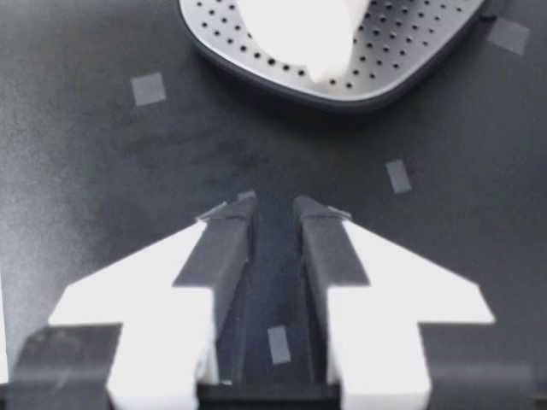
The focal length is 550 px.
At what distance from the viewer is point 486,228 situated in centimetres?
30.8

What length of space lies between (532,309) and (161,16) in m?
0.284

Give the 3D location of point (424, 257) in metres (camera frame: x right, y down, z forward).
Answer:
(0.086, 0.025, 0.306)

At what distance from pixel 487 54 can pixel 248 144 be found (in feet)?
0.513

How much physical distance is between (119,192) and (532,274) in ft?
0.788

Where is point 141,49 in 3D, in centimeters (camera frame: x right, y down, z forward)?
(-8.3, -10.4, 34.5)

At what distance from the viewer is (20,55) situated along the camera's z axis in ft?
1.143

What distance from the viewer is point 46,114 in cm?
33.8

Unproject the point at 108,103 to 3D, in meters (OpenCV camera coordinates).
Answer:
(-0.101, -0.068, 0.337)

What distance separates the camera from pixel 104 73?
1.124 feet

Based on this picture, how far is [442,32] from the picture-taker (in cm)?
30.0

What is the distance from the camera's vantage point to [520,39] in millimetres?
333

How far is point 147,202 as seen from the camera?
0.321m

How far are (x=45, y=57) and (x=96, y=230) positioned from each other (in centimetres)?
12.1

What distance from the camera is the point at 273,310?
30.3cm

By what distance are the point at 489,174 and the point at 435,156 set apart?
0.105 ft

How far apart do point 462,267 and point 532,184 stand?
2.53 inches

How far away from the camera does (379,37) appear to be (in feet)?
0.989
